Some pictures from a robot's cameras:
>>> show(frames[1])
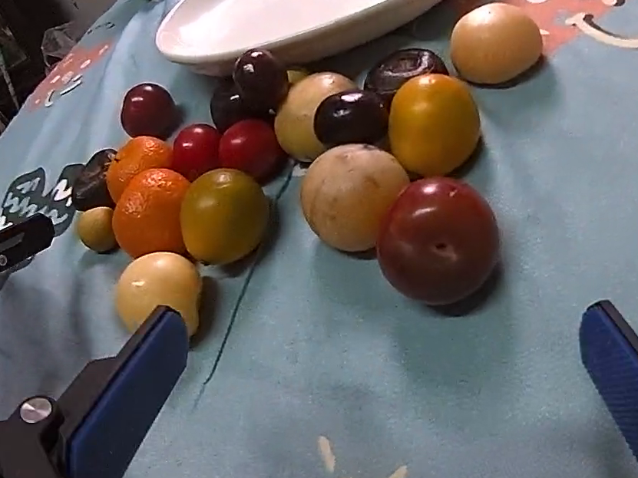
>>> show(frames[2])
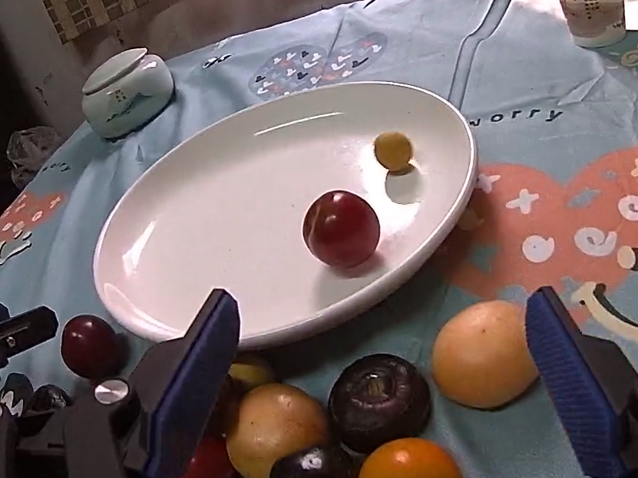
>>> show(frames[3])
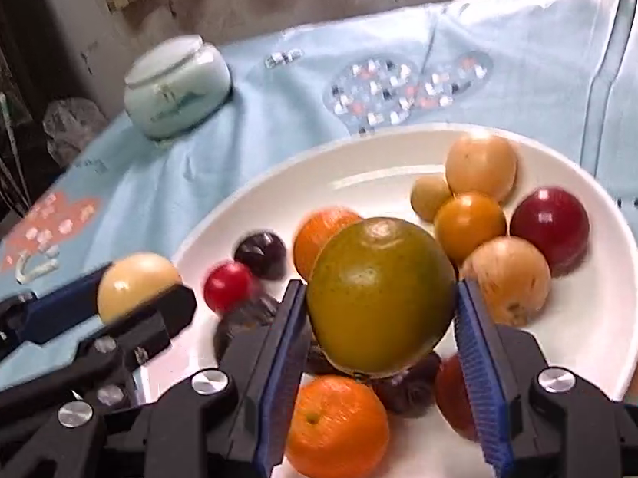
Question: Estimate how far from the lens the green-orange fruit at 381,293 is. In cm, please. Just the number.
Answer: 10.4

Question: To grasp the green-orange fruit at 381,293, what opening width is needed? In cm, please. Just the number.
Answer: 3.6

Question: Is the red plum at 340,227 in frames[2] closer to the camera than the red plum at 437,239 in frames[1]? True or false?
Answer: false

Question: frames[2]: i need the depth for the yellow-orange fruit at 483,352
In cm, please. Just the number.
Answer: 16.7

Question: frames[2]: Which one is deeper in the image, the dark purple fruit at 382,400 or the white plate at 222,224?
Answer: white plate

